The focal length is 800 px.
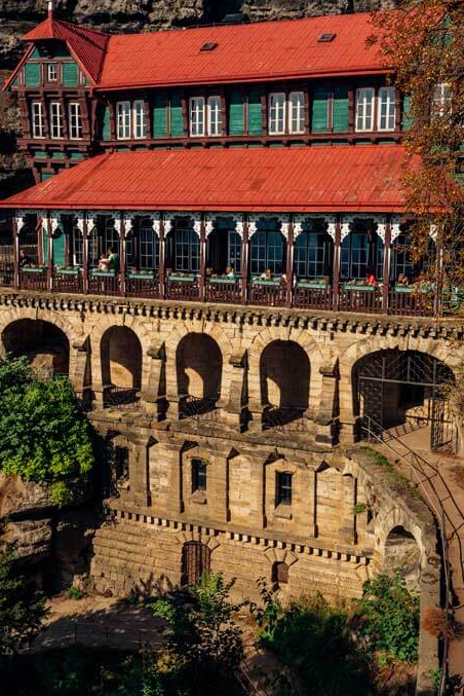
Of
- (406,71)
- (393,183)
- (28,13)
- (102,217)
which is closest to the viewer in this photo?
(406,71)

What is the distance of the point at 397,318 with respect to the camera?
28.9 meters

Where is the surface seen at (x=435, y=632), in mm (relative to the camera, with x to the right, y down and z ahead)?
(4568, 6376, 17682)

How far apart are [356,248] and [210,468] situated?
11.0 meters

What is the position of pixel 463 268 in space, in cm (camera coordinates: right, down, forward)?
(716, -245, 2442)

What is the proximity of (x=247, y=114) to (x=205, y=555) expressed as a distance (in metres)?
19.3

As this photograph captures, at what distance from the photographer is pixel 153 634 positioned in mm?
29453

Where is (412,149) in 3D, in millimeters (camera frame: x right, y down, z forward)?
(5591, -6146, 24540)

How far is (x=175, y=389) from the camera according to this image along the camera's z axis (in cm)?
3289

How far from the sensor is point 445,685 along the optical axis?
15.8 metres

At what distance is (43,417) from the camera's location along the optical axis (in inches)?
1248

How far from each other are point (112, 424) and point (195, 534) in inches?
221

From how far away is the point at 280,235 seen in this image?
34.2 meters

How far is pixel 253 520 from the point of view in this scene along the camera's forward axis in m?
30.9

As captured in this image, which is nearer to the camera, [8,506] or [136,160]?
[8,506]

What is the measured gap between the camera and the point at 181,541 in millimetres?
32032

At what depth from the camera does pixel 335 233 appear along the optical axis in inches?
1187

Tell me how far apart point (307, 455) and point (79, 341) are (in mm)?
11590

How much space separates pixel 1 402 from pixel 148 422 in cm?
580

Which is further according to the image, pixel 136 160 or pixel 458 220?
pixel 136 160

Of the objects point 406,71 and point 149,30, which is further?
point 149,30

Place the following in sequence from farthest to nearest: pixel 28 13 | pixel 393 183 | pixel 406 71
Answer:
pixel 28 13
pixel 393 183
pixel 406 71

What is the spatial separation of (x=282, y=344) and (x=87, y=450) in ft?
29.7
